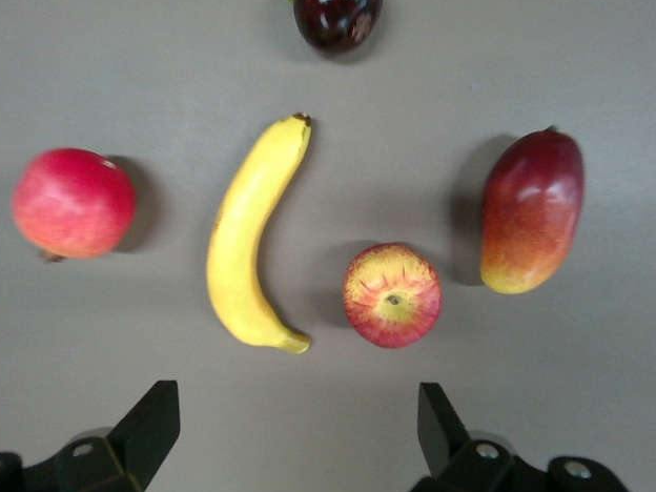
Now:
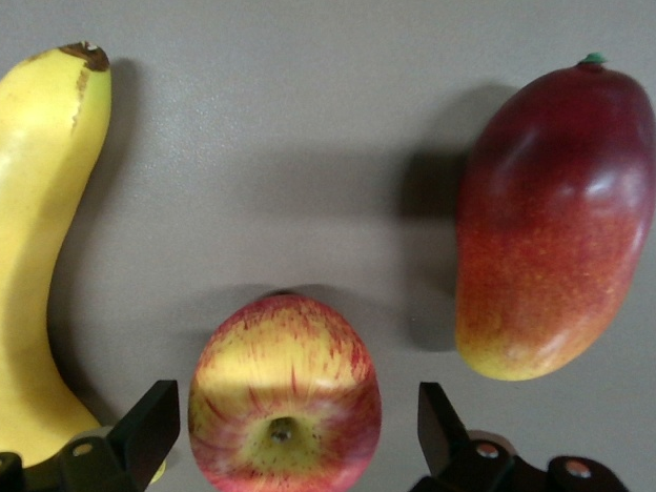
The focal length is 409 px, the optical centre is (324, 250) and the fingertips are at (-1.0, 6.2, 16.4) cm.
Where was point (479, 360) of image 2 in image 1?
[493, 280]
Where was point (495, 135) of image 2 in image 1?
[504, 162]
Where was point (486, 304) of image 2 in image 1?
[496, 248]
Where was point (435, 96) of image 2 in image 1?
[473, 140]
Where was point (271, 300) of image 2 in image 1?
[382, 245]
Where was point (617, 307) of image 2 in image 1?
[565, 251]
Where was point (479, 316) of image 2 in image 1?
[493, 255]
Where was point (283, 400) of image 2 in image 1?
[398, 281]
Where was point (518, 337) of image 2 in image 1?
[513, 265]
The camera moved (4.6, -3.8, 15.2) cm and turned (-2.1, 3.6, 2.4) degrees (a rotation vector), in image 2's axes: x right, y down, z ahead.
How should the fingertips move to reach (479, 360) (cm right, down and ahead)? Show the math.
Same point in image 1: (493, 280)
Lens distortion: small
With the camera's turn undone = (493, 280) rotated by (2.1, -3.6, -2.4) degrees = (464, 258)
Parallax in y = 258 - 360 = -102 px
Pixels from centre = 258 - 250 = 8 px
Depth = (focal length · move down - pixels from centre · move ahead) / parallax = (409 · (-3.8) - 8 · 15.2) / (-102) = (-1554.2 - 121.6) / (-102) = -1675.8 / (-102) = 16.4 cm
Right of the camera = (x - centre x) · depth / focal length = (479 - 324) · 16.4 / 409 = 6.2 cm
Down from the camera = (y - centre y) · depth / focal length = (360 - 250) · 16.4 / 409 = 4.4 cm
From the fingertips = (right, down, depth) - fingertips = (6.2, 4.4, 16.4) - (-1.0, 6.2, 16.4) = (7.2, -1.8, 0.0) cm
Between the fingers? no
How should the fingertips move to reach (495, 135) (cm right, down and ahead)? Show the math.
Same point in image 1: (504, 162)
Lens distortion: small
With the camera's turn undone = (504, 162) rotated by (2.1, -3.6, -2.4) degrees = (471, 142)
Parallax in x = 471 - 495 = -24 px
Pixels from centre = 471 - 324 = 147 px
Depth = (focal length · move right - pixels from centre · move ahead) / parallax = (409 · 4.6 - 147 · 15.2) / (-24) = (1881.4 - 2234.4) / (-24) = -353 / (-24) = 14.7 cm
Right of the camera = (x - centre x) · depth / focal length = (495 - 324) · 14.7 / 409 = 6.1 cm
Down from the camera = (y - centre y) · depth / focal length = (135 - 250) · 14.7 / 409 = -4.1 cm
From the fingertips = (right, down, depth) - fingertips = (6.1, -4.1, 14.7) - (-1.0, 6.2, 16.4) = (7.1, -10.3, -1.7) cm
Between the fingers? no
